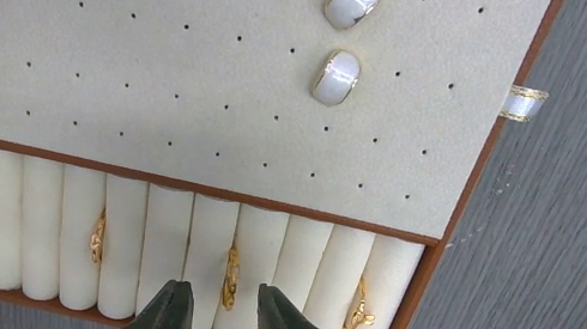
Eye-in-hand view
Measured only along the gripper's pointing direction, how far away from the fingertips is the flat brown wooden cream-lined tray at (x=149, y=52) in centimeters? 3.9 centimeters
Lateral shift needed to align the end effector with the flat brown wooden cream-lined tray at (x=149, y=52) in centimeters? 1.9 centimeters to the left
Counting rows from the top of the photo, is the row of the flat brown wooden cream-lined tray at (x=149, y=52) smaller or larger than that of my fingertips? smaller
